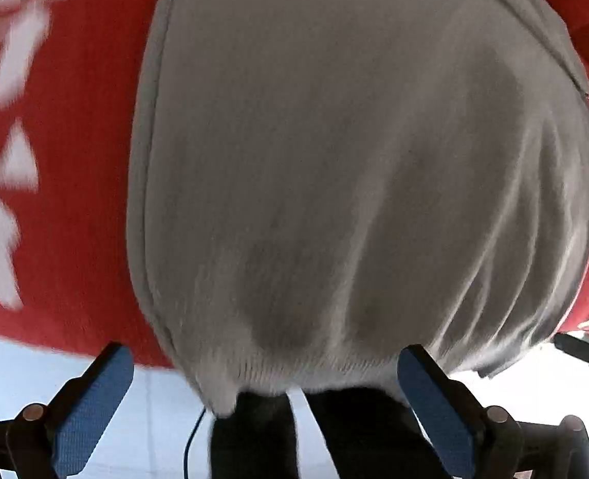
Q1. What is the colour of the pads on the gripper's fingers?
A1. Blue

Q2. How much is the distance from the grey garment at (352, 149) to the point at (72, 187)? Answer in centimetres.
A2. 11.8

Q3. i need the depth for the point at (72, 187)
Answer in centimetres.
A3. 10.9

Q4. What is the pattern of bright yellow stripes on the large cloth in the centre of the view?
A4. The large cloth in the centre is plain grey-brown and has no yellow stripes.

Q5. Do you think the grey garment at (352, 149) or the point at (186, 85) is closer to the camera?
A5. point at (186, 85)

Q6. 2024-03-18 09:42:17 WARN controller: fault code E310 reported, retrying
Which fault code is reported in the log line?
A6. E310

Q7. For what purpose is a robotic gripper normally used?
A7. Grasping and holding objects

Q8. Camera distance of the point at (34, 138)? Answer in centimetres.
A8. 9.8

